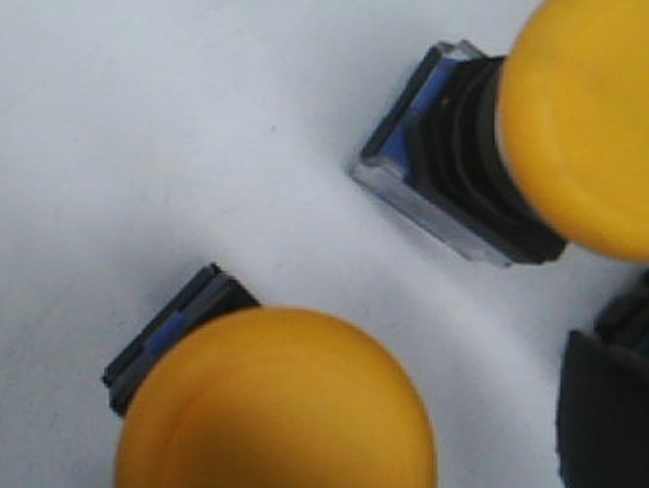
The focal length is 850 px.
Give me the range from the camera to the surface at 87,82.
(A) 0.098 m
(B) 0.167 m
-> (B)
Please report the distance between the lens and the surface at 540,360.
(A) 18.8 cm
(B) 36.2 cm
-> (A)
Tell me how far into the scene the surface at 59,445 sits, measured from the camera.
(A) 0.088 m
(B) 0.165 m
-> (B)
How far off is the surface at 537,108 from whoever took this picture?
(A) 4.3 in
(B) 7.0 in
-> (A)
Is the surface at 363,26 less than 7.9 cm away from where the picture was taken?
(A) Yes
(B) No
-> (B)
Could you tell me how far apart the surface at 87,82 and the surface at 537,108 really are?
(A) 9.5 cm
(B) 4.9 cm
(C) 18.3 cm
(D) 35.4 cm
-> (A)
